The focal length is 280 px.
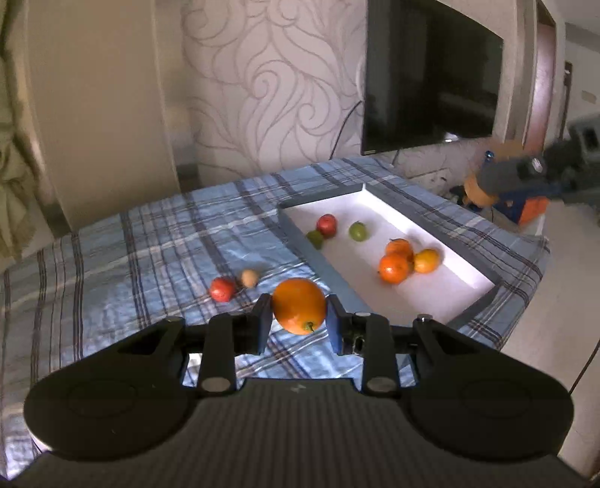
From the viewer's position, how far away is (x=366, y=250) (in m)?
0.395

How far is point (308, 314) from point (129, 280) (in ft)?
1.087

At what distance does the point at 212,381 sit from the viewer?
62mm

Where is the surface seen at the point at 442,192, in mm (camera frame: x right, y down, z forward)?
(700, -212, 1240)

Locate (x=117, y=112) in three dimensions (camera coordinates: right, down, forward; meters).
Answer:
(-0.365, -0.247, 0.435)

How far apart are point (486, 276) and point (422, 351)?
11.59 inches

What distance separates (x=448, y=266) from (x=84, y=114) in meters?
0.698

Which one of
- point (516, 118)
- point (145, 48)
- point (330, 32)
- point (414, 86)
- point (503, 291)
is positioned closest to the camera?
point (503, 291)

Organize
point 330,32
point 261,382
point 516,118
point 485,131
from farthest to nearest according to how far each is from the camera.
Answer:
point 516,118 > point 485,131 > point 330,32 > point 261,382

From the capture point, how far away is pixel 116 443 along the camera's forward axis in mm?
35

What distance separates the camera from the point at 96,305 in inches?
12.14

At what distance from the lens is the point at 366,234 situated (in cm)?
40.4

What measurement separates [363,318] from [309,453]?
69 mm

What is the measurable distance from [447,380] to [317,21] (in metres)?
0.787

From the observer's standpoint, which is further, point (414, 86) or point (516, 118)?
point (516, 118)

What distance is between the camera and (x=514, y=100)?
1260 millimetres

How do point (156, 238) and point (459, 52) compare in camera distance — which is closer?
point (156, 238)

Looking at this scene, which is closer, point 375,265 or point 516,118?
point 375,265

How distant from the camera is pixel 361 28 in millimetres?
636

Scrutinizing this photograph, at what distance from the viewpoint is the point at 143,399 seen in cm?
4.9

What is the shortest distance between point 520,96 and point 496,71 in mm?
673

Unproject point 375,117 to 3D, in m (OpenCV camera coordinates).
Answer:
(0.216, -0.336, 0.726)

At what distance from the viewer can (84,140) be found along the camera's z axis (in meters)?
0.422
